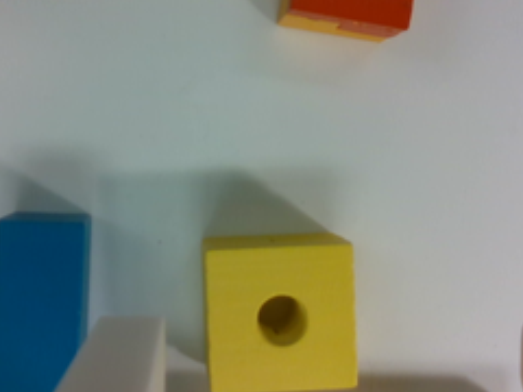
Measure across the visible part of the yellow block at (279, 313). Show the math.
Real size ≈ 4.9 cm
Opposite edges: (209, 317), (355, 310)
Size in pixels = √((355 - 209)² + (317 - 310)²) = 146 px
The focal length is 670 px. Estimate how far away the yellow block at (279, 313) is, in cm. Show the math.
Depth = focal length · real size / size in pixels = 670 · 4.9 / 146 = 22.5 cm
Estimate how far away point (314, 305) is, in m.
0.224
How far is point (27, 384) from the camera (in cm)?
22.5
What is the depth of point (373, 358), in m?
0.255
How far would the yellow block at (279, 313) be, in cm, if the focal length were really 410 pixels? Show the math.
Depth = focal length · real size / size in pixels = 410 · 4.9 / 146 = 13.8 cm
